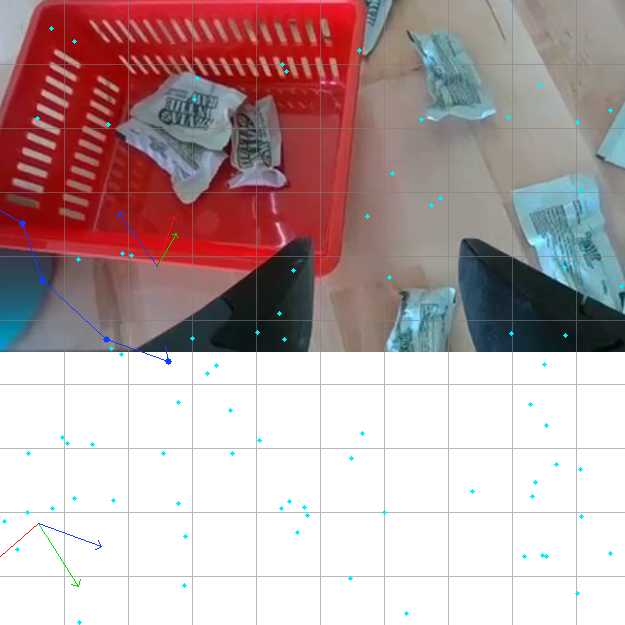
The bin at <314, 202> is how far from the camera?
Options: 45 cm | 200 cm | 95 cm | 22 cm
22 cm
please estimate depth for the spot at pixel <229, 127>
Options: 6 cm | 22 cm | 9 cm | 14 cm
22 cm
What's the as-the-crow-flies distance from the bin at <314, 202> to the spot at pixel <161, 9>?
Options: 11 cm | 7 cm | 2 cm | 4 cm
11 cm
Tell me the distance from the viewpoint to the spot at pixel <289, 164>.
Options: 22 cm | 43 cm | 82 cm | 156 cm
22 cm
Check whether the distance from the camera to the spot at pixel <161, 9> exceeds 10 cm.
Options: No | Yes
Yes
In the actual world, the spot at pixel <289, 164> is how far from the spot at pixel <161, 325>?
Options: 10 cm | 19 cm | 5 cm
10 cm
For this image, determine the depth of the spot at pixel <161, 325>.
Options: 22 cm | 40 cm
22 cm
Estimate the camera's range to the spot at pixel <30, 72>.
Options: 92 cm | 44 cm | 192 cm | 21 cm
21 cm
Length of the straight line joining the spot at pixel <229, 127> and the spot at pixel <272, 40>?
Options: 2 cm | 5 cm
5 cm
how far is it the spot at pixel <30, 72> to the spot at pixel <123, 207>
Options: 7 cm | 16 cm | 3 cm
7 cm
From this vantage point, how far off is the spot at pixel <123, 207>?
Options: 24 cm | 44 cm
24 cm
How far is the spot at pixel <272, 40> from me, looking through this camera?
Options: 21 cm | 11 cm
21 cm
